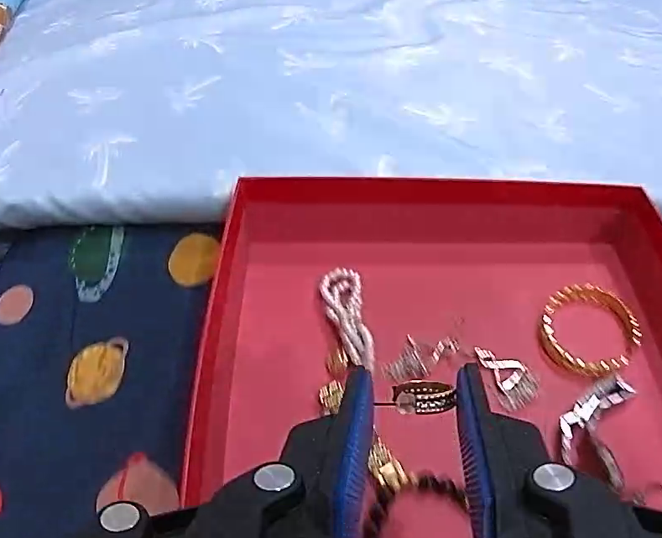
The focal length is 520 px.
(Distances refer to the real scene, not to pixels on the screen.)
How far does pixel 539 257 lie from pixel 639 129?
16.1 cm

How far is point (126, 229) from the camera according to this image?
307mm

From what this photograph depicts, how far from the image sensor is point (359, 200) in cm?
27.8

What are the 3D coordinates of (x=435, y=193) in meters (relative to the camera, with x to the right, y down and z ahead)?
(0.057, -0.041, 0.274)

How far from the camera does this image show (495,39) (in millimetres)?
425

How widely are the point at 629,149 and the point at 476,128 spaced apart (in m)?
0.117

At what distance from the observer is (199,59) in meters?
0.381

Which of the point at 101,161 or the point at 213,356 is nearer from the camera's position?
the point at 213,356

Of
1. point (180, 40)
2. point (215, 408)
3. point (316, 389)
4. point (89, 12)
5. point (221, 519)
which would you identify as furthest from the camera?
point (89, 12)

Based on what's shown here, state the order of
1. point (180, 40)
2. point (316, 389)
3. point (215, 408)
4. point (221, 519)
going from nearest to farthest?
1. point (221, 519)
2. point (215, 408)
3. point (316, 389)
4. point (180, 40)

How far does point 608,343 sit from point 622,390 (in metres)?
0.035

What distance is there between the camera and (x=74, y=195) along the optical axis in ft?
0.935

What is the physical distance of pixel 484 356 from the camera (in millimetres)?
248

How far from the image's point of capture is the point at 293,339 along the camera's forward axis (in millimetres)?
259

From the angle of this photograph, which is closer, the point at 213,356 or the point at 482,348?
the point at 213,356

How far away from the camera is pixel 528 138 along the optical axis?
320 millimetres

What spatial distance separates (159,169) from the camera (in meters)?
0.295

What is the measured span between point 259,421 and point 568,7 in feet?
1.898

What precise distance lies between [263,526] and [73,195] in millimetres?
271

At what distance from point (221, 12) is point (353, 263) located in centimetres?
31.2

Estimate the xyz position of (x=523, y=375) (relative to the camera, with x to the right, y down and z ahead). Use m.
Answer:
(0.094, 0.054, 0.241)

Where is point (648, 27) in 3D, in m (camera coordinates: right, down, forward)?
(0.393, -0.309, 0.512)

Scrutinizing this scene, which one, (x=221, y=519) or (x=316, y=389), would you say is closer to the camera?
(x=221, y=519)
